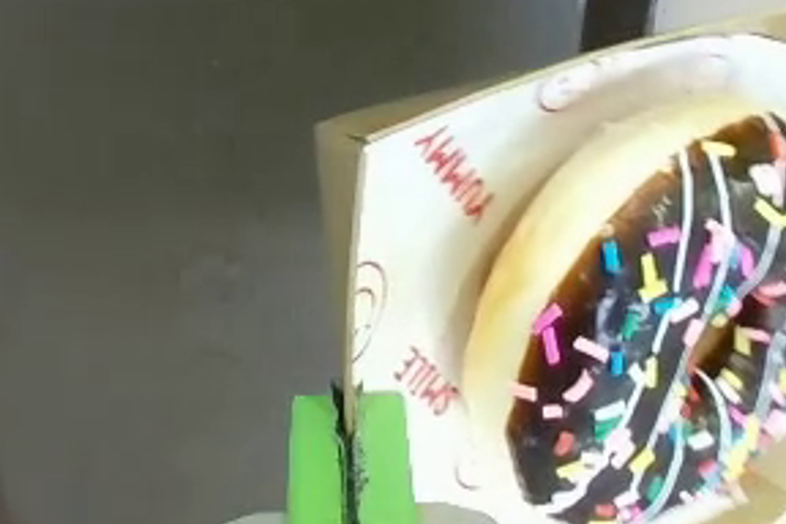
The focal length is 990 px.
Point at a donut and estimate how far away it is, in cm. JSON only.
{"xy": [664, 312], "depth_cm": 15.0}
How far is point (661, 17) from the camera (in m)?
0.365
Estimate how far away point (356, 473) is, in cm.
12.4
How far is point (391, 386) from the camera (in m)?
0.150
